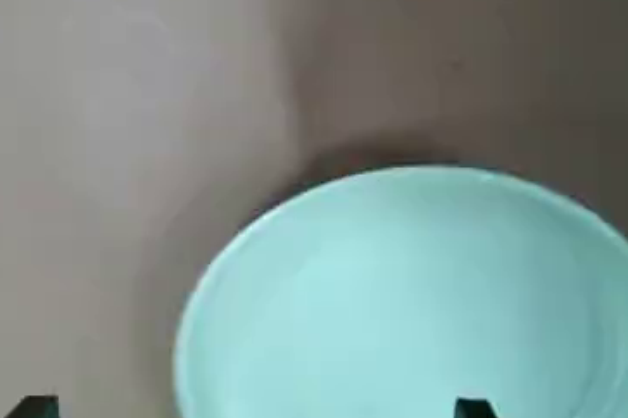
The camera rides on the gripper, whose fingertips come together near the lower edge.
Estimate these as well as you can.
Query: How far is the green plate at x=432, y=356 displaced sideways from the gripper fingers?
Result: Right 65 mm.
Query: Is the gripper going to be short of the green plate even after moving 60 mm in the direction it points? Write 1 for yes and 0 for no.
Result: 1
